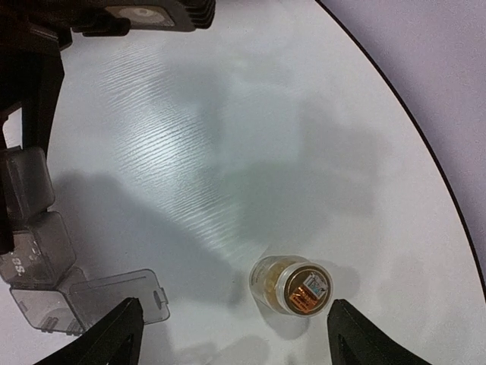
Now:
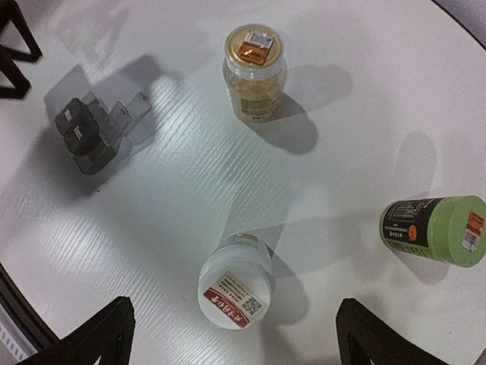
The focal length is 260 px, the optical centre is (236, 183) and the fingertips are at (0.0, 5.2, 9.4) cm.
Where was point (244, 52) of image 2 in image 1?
[295, 294]
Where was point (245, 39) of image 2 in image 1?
[305, 281]
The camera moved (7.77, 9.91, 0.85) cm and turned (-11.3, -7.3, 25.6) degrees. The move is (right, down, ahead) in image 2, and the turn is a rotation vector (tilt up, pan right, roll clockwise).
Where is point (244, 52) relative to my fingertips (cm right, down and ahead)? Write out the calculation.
In image 1: (295, 294)
Lens distortion: too large to triangulate
Estimated depth ≈ 15.3 cm
Right of the camera ≈ 0.5 cm
Down from the camera ≈ -8.3 cm
Offset = (right, down, depth) − fingertips = (0.5, -8.3, 15.3) − (0.0, 5.2, 9.4) = (0.5, -13.5, 5.9) cm
Between the fingers? no
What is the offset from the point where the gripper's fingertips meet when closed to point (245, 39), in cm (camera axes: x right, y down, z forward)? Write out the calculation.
In image 1: (305, 281)
Lens distortion: too large to triangulate
Estimated depth ≈ 15.4 cm
Right of the camera ≈ 0.6 cm
Down from the camera ≈ -9.5 cm
Offset = (right, down, depth) − fingertips = (0.6, -9.5, 15.4) − (0.0, 5.2, 9.4) = (0.6, -14.7, 6.0) cm
Between the fingers? no
